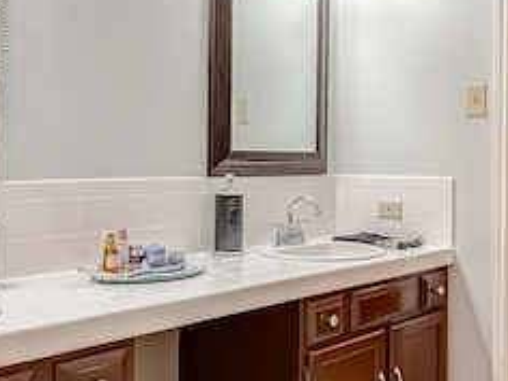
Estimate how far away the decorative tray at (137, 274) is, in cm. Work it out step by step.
Endpoints: (88, 279), (205, 269)
True span ≈ 32.5 cm
Span in the image = √((205 - 88)² + (279 - 269)²) = 117 px
Focal length ≈ 720 px
Depth = focal length · true span / span in the image = 720 · 32.5 / 117 = 200.0 cm
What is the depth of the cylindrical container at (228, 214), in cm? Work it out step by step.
Endpoints: (228, 173), (228, 254)
True span ≈ 28.5 cm
Span in the image = 254 - 173 = 81 px
Depth = focal length · true span / span in the image = 720 · 28.5 / 81 = 253.3 cm
